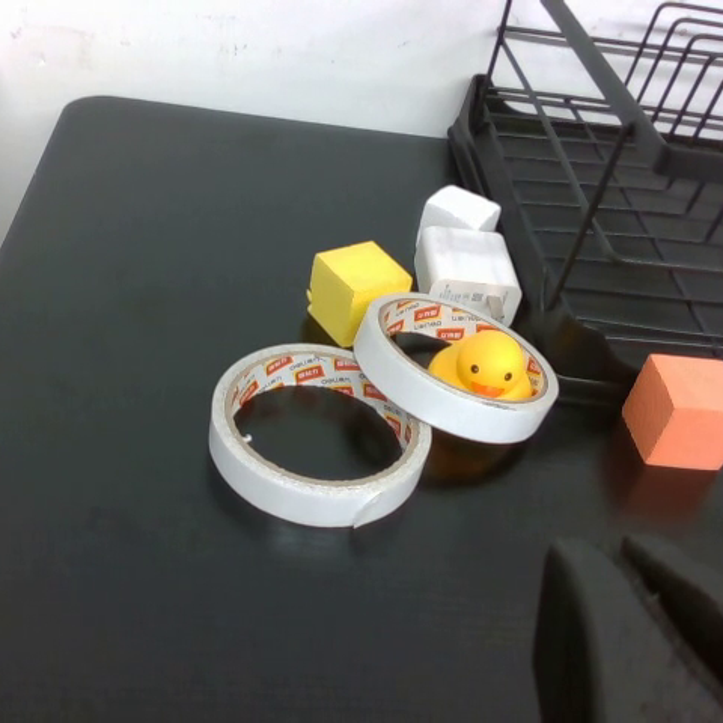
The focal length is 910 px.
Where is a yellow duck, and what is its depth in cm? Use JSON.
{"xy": [482, 365], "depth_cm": 39.5}
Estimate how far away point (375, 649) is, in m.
0.318
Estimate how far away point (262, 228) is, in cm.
52.7
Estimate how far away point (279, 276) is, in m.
0.491
